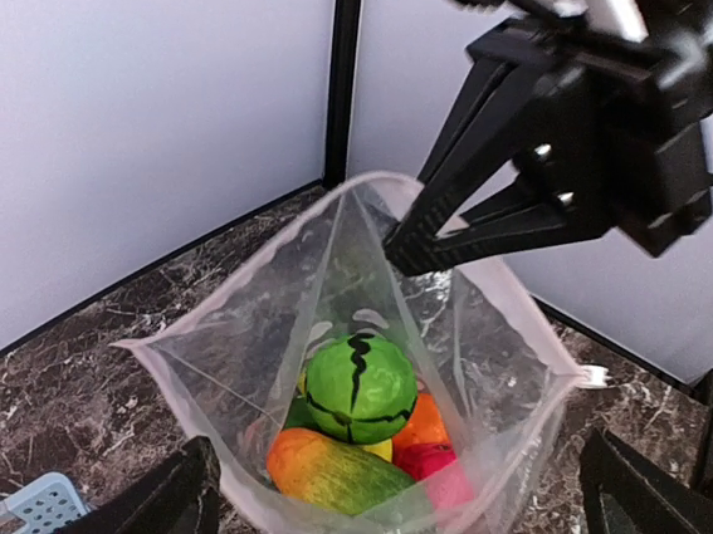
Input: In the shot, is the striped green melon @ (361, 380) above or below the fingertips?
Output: above
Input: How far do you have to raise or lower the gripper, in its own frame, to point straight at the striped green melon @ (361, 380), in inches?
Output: down: 4.0 in
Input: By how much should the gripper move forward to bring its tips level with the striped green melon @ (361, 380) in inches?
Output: approximately 5.4 in
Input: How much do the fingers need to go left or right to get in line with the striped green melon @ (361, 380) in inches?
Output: left: 0.9 in
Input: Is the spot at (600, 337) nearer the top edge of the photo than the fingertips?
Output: yes
